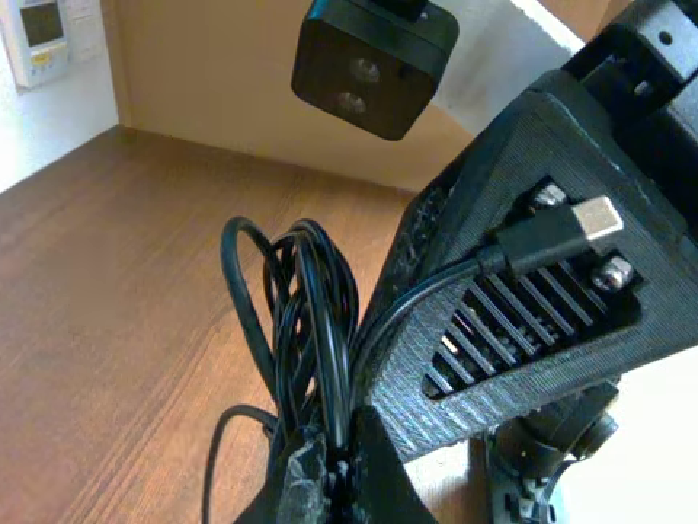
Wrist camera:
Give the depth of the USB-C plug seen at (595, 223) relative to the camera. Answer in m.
Roughly 0.096 m

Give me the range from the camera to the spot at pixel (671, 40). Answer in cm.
Roughly 9.5 cm

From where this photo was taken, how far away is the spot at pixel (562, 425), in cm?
Roughly 37.8 cm

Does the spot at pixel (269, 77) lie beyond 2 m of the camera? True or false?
False

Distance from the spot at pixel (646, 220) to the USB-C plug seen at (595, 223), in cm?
Roughly 1.1 cm

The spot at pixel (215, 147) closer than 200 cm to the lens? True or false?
True

